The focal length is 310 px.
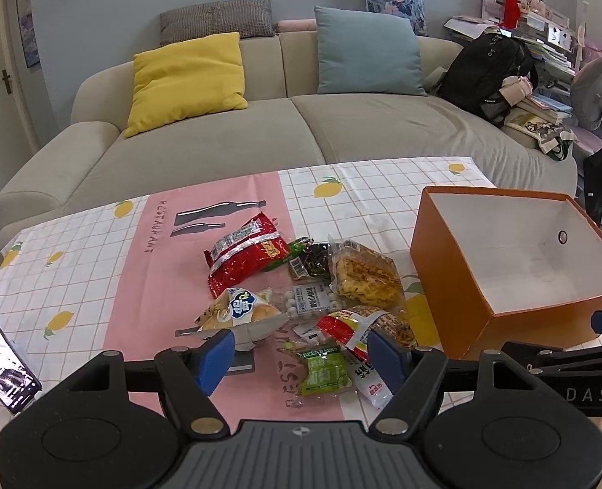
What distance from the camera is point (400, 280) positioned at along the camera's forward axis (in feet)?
1.38

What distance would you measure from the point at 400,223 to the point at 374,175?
0.17 m

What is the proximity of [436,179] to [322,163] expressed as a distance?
0.891ft

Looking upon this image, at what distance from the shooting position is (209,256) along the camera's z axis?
44.9 cm

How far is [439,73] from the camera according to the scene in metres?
1.08

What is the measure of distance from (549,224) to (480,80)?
0.81 m

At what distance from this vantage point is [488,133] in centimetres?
85.2

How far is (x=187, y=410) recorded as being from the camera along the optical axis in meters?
0.06

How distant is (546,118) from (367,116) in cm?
70.8

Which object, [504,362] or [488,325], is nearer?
[504,362]

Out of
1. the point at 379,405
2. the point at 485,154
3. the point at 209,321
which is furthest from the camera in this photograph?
the point at 485,154

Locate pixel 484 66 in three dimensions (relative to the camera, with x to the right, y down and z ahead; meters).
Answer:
(0.697, -0.692, 0.908)

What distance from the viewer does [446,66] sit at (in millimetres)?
1120

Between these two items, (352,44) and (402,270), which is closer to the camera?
(402,270)

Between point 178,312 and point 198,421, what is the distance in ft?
1.20

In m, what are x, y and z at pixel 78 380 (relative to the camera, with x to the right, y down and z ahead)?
(-0.064, 0.038, 0.067)

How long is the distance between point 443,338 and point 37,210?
1.01 meters

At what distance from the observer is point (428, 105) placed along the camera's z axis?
3.230 feet

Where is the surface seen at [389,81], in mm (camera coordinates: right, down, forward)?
(345, -647, 1088)

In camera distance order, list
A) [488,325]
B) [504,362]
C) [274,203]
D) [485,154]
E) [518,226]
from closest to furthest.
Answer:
[504,362]
[488,325]
[518,226]
[274,203]
[485,154]

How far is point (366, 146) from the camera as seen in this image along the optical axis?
757mm

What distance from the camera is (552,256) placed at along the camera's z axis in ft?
1.41
